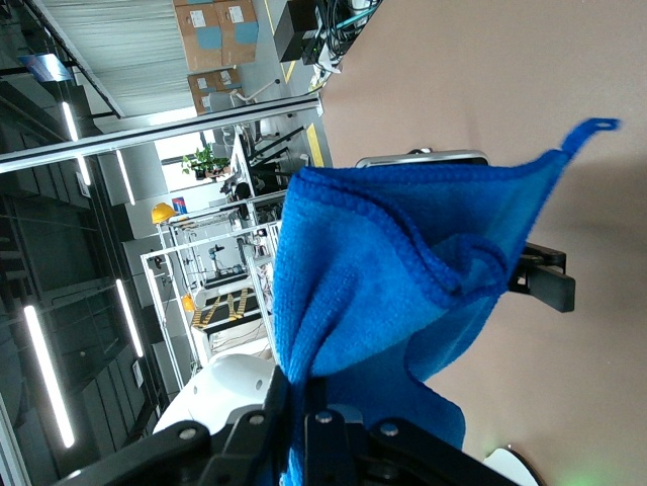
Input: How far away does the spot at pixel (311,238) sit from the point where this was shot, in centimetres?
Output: 13.5 cm
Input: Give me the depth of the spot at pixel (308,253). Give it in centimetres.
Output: 13.7 cm
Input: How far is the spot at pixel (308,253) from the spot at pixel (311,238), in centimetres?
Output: 0.6 cm
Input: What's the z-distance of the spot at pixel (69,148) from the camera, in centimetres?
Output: 122.2 cm
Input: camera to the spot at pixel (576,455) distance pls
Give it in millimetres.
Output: 573 mm
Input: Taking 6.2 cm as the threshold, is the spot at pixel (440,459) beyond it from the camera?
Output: yes
